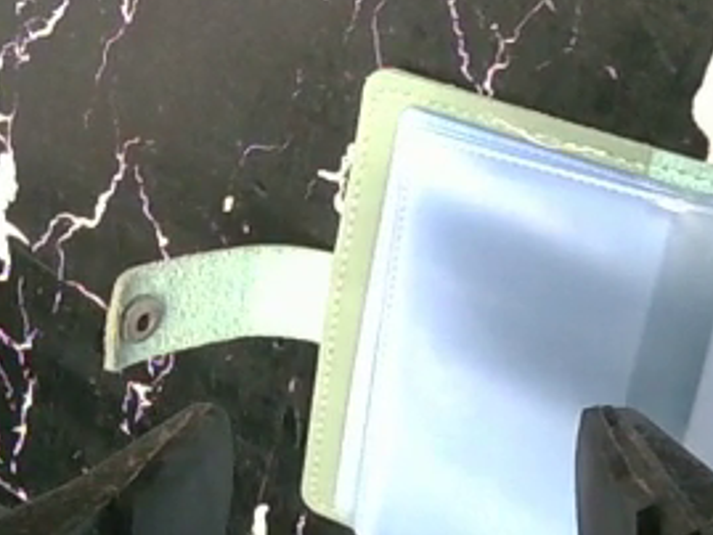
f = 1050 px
Find the depth of the spot at pixel (361, 51).

Approximately 210 mm.

Given the spot at pixel (385, 202) and the spot at pixel (6, 525), return the one farther from the camera.

The spot at pixel (385, 202).

Is it the case that the spot at pixel (332, 451) lies farther from the camera than the spot at pixel (706, 48)?

Yep.

From where this photo was taken, how far away is the spot at pixel (629, 388)?

Approximately 190 mm.

What's the camera's distance to the spot at pixel (231, 258)?

Approximately 221 mm.

